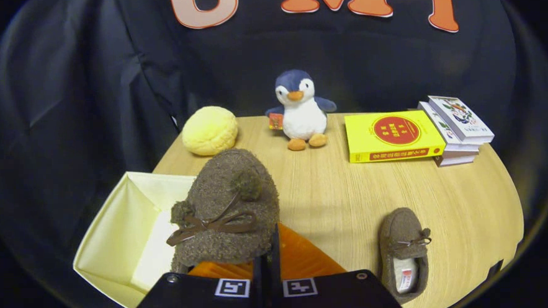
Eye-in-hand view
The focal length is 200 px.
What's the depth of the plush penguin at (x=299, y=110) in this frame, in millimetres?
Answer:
501 mm
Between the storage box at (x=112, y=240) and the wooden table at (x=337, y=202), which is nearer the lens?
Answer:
The storage box
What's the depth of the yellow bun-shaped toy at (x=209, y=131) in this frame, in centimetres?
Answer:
51.0 cm
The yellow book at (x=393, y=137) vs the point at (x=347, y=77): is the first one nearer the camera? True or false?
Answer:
True
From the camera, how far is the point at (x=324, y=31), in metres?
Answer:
0.520 m
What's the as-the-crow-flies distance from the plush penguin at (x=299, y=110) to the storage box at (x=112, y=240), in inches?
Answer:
21.4 in
